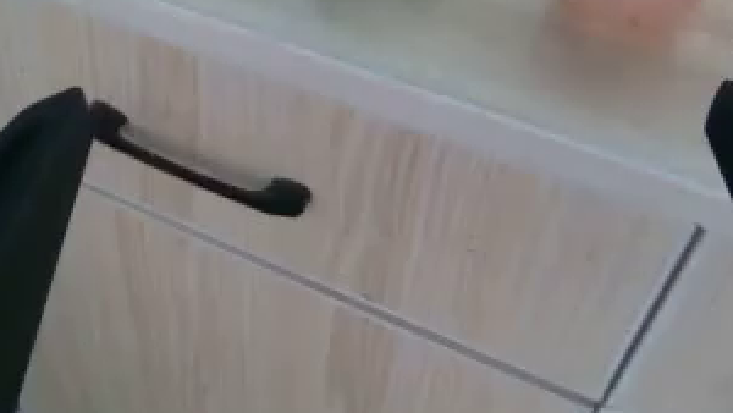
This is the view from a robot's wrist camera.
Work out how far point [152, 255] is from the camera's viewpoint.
52.2 centimetres
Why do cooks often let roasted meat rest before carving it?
Resting helps the meat hold on to its juices, so less liquid runs out when it is cut.
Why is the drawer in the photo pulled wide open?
It isn't; the drawer is closed.
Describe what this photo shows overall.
The photo shows the front of a pale wood-grain cabinet with a closed drawer and a dark handle, seen at a tilt. Above it is a light-coloured countertop with a blurry pinkish-orange object near the top edge. Black gripper fingers show at the left and right sides.
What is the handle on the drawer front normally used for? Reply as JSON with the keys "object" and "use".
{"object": "handle", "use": "pulling the drawer open and pushing it closed"}
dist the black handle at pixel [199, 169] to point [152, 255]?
11.6 centimetres
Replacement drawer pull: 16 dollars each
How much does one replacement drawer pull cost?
16 dollars
